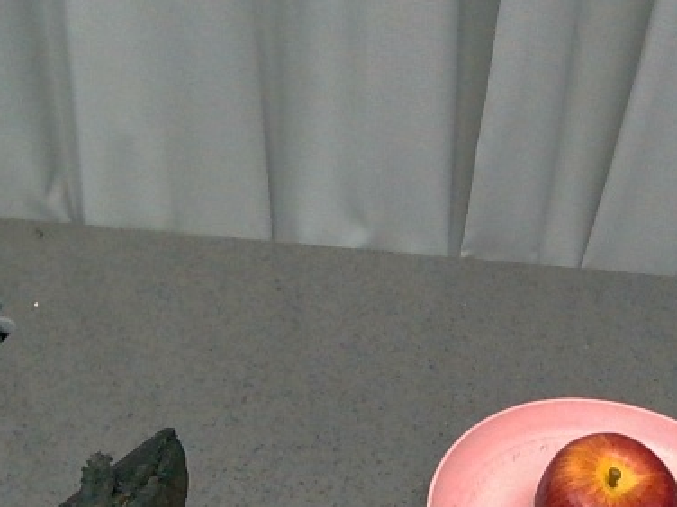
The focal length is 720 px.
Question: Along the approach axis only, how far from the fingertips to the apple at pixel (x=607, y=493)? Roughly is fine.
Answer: 21 cm more.

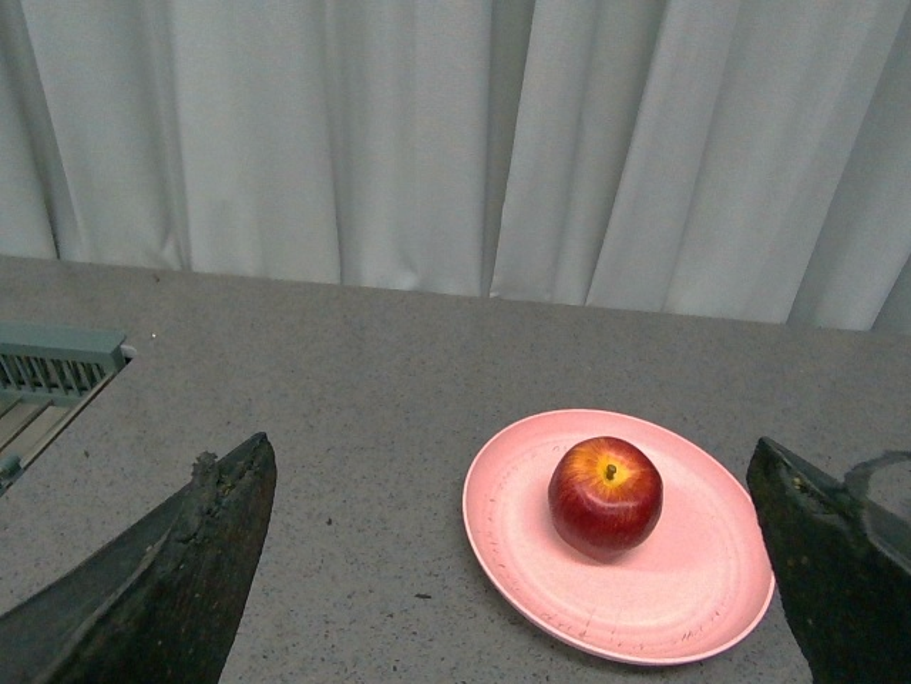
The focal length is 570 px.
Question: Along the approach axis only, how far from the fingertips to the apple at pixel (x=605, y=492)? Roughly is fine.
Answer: 20 cm more.

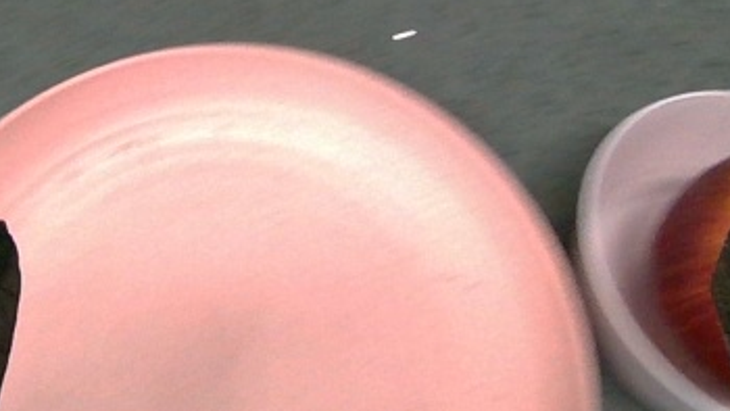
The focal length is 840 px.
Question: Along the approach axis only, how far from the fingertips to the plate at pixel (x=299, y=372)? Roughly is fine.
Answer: 11 cm more.

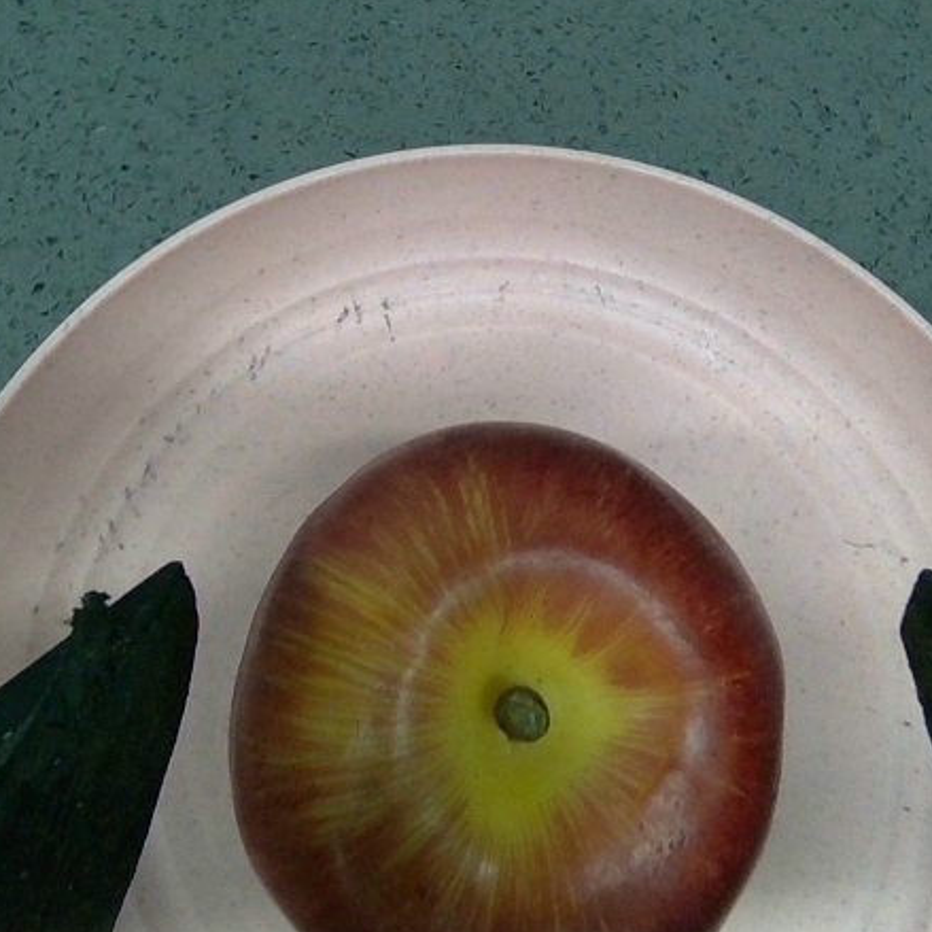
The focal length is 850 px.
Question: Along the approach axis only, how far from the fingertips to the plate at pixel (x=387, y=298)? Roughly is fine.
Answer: 10 cm more.

